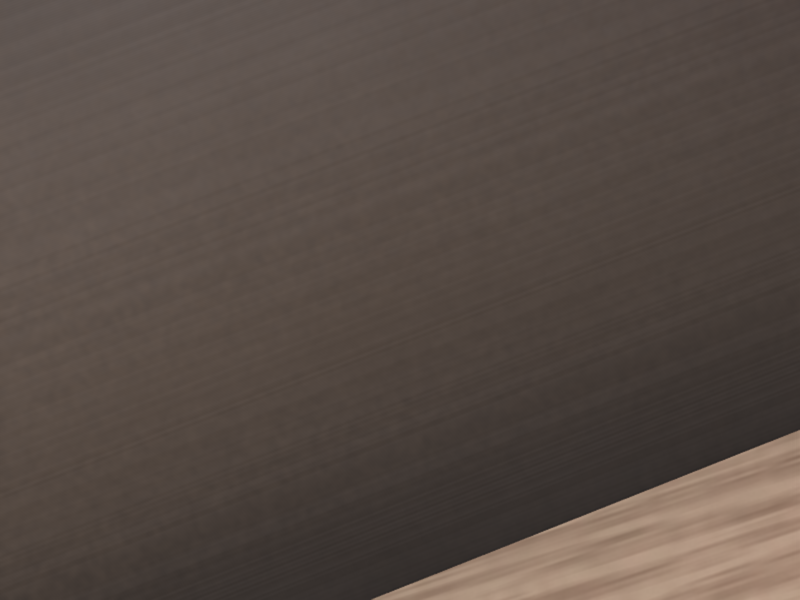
Q: Find the real distance, not the image one, between the point at <409, 267> and the point at <400, 435>.
A: 4.2 cm
Q: At what distance from the camera does the point at <469, 377> appear?
A: 22.9 cm
Q: i need the depth for the point at <400, 435>
A: 23.3 cm
